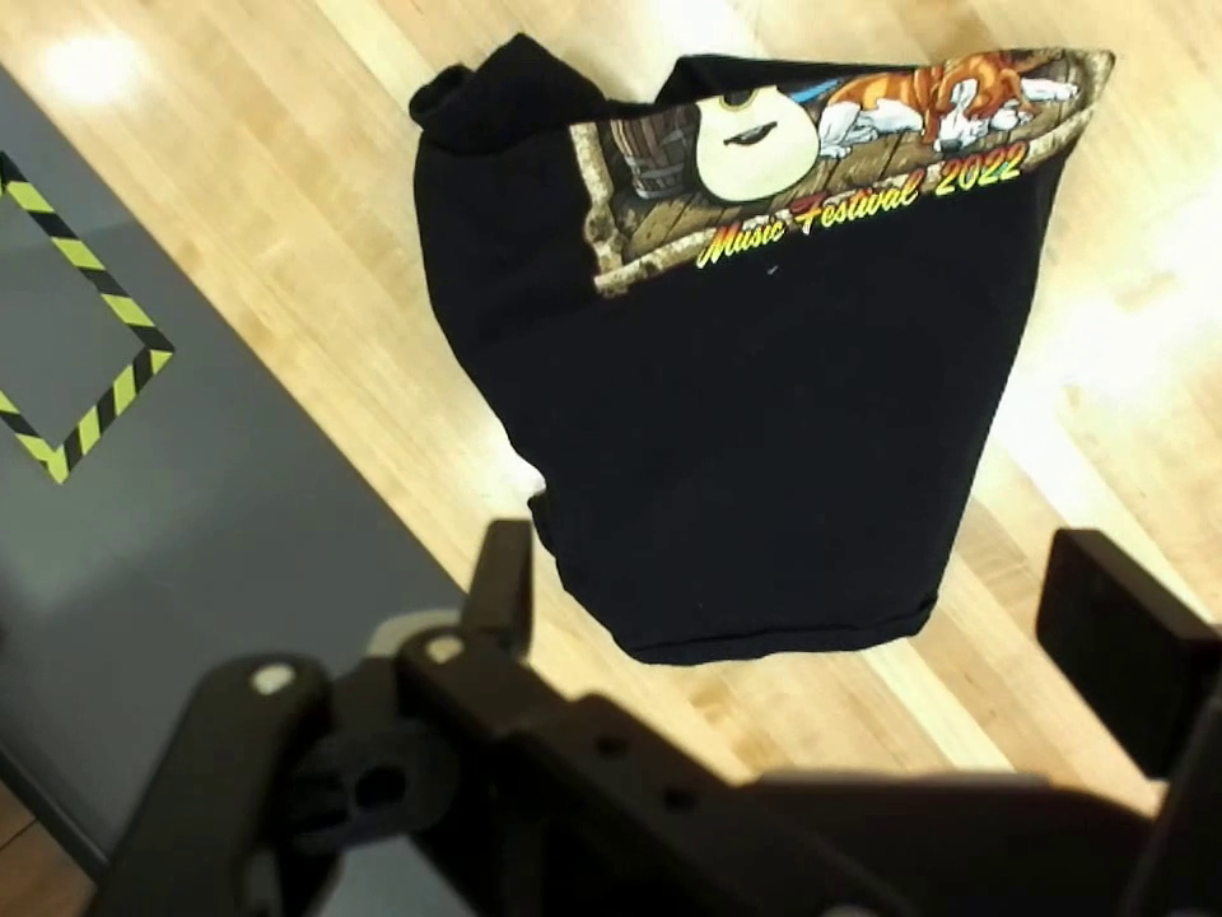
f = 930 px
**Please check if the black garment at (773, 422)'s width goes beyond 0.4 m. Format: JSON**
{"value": false}

